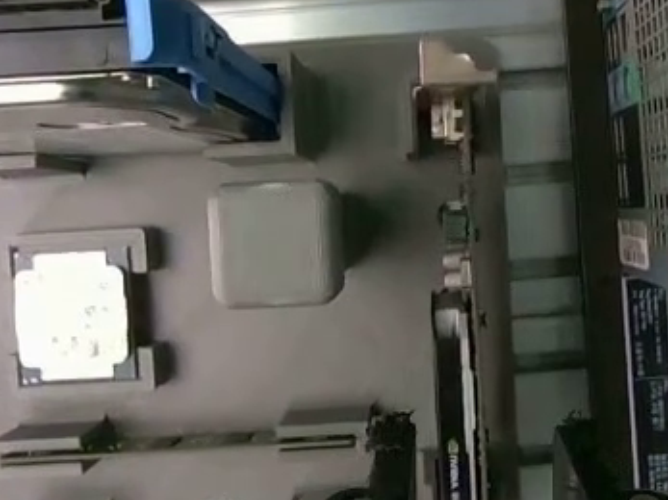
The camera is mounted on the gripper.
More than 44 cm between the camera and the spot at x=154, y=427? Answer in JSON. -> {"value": false}
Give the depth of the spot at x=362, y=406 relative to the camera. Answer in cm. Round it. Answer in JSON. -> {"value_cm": 32}
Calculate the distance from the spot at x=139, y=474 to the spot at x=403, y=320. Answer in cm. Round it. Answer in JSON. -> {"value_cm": 13}
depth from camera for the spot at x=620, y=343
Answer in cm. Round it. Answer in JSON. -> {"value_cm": 29}
